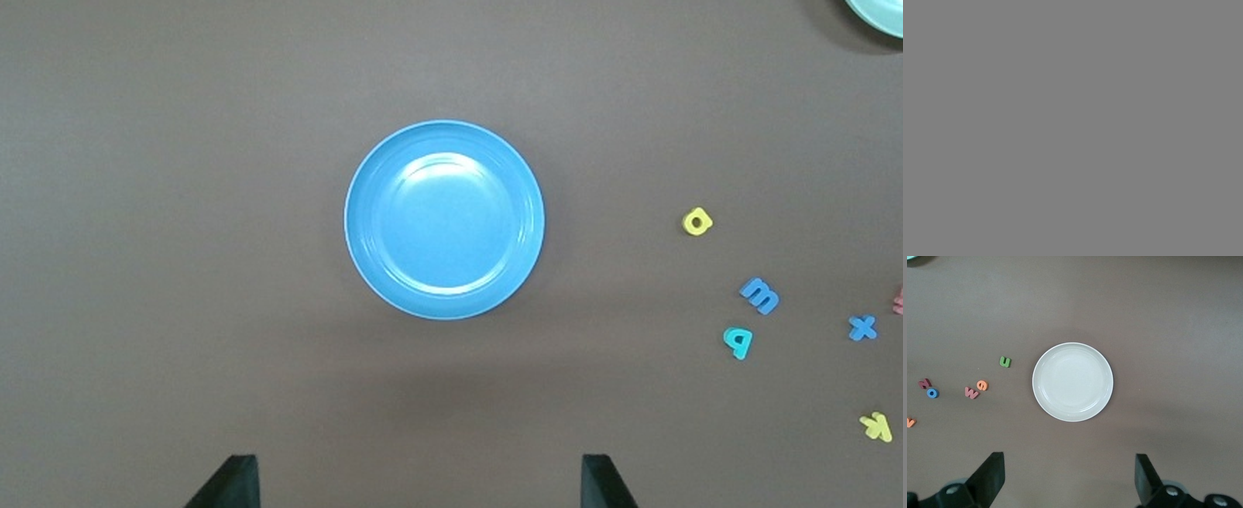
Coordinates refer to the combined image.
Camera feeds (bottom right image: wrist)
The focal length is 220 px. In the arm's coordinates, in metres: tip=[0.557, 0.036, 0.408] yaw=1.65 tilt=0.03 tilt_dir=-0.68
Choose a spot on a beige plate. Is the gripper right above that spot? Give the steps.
Beige plate: at (1072, 382)
Going straight down, the gripper lands at: (1083, 379)
Gap right in the picture ≈ -0.030 m
Gap up in the picture ≈ -0.007 m
Picture right, in the arm's axes = (cos(yaw), sin(yaw)) = (cos(1.65), sin(1.65)) = (-0.079, 0.997)
Picture up, in the arm's axes = (-sin(yaw), cos(yaw)) = (-0.997, -0.079)
Move = gap right × picture right + gap up × picture up = -0.030 × (-0.079, 0.997) + (-0.007) × (-0.997, -0.079) = (0.009, -0.029) m
New position = tip + move = (0.557, 0.036) + (0.009, -0.029) = (0.566, 0.007) m
Distance to move = √(0.009² + (-0.029)²) = 0.030 m
Lined up (within 0.02 m)? 0.030 ≥ 0.02, so no
